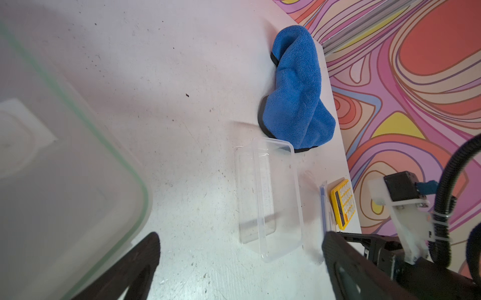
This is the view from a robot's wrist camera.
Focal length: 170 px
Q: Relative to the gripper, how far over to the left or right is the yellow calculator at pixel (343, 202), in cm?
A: right by 24.9
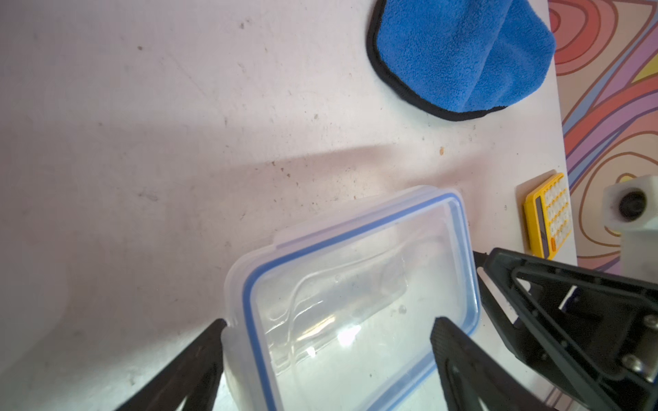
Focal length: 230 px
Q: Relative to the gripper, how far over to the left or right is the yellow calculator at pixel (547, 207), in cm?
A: right by 27.3
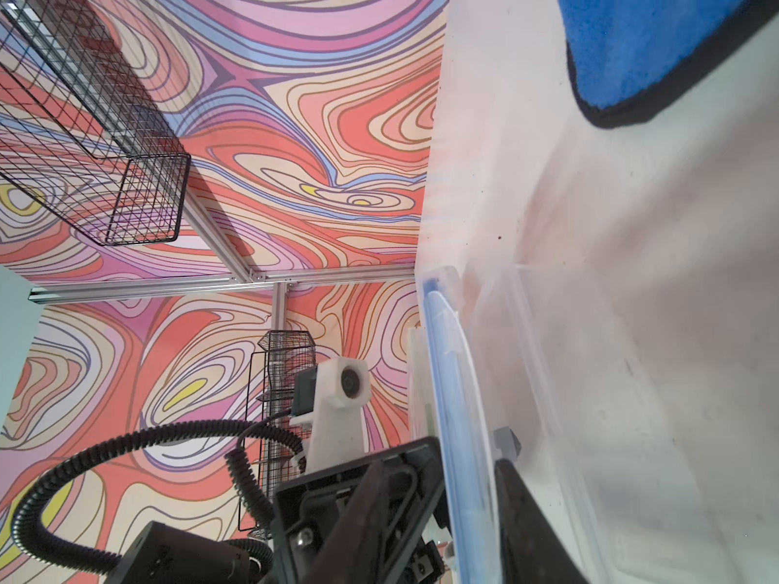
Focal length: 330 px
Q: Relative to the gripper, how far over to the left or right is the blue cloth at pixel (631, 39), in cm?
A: right by 6.6
